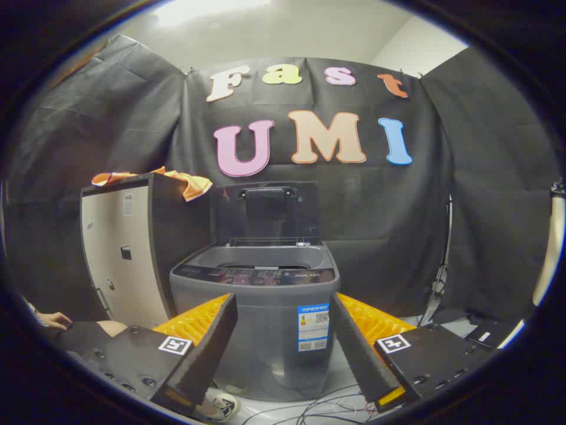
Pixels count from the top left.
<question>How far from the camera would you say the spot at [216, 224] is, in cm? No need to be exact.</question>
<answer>68</answer>
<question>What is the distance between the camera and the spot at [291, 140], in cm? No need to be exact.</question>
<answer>78</answer>
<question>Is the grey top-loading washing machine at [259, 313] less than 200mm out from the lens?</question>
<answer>nope</answer>
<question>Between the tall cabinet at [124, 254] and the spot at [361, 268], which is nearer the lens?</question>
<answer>tall cabinet at [124, 254]</answer>
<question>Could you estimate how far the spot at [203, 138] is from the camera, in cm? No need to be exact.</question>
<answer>86</answer>
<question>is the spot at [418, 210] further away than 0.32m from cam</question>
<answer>yep</answer>
